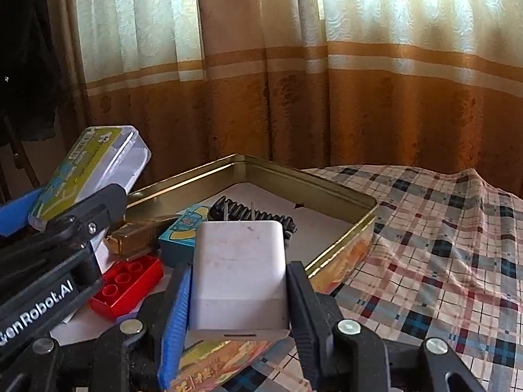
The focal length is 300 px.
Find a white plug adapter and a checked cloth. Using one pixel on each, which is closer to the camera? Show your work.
White plug adapter: pixel (237, 293), depth ≈ 10.5 cm
Checked cloth: pixel (463, 264), depth ≈ 22.0 cm
Comparison: 10.5 < 22.0
Answer: white plug adapter
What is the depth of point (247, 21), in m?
0.671
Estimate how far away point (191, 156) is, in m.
1.030
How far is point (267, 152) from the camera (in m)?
0.837
